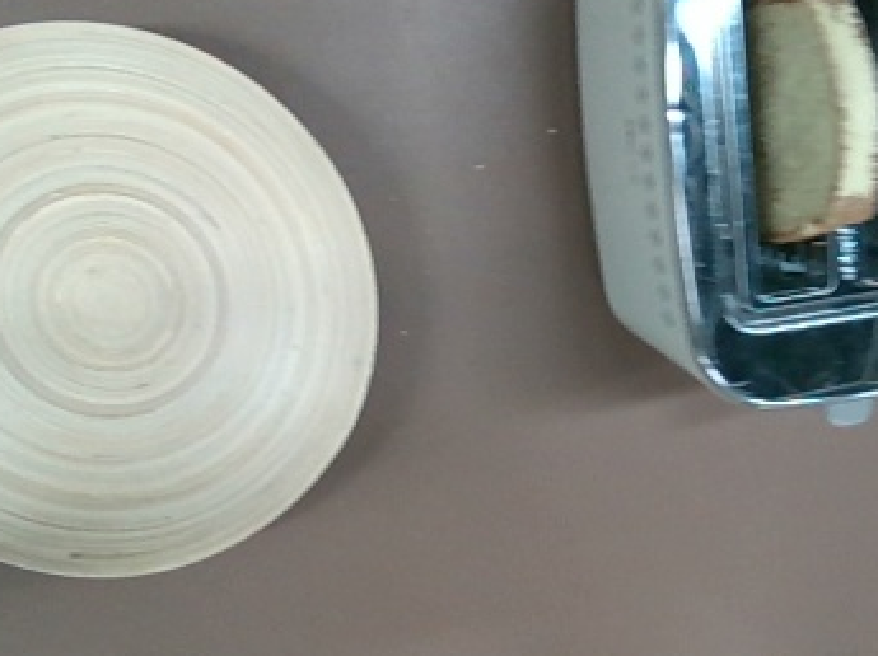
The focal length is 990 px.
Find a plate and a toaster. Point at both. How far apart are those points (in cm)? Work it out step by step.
Plate: pixel (82, 301), depth ≈ 55.2 cm
Toaster: pixel (841, 316), depth ≈ 45.1 cm
Gap across the image ≈ 39.5 cm
Depth gap = 55.2 - 45.1 = 10.1 cm
Distance = sqrt(gap across the image^2 + depth gap^2) = sqrt(39.5^2 + 10.1^2) = 40.8 cm
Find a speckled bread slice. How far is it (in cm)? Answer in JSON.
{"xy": [813, 62], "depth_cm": 39.8}
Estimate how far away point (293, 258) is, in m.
0.546
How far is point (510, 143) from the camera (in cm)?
58.5
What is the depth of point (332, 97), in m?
0.563
